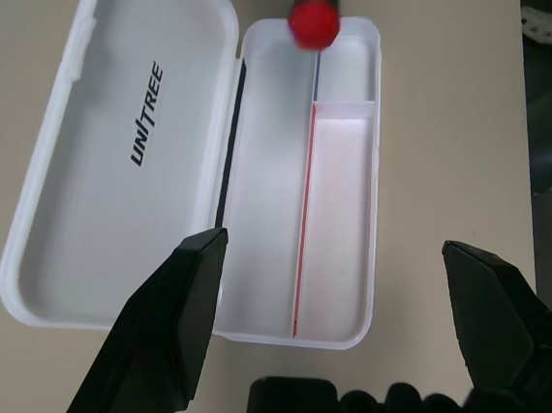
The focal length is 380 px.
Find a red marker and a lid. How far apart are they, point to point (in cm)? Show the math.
Red marker: at (313, 18), depth ~ 17.3 cm
Lid: at (123, 169), depth ~ 16.7 cm
Gap in the image plane ~ 10.8 cm
Depth gap = 17.3 - 16.7 = 0.6 cm
Distance = sqrt(gap in the image plane**2 + depth gap**2) = sqrt(10.8**2 + 0.6**2) = 10.8 cm
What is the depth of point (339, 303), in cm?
19.4
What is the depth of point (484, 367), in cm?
9.4
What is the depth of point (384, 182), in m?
0.214
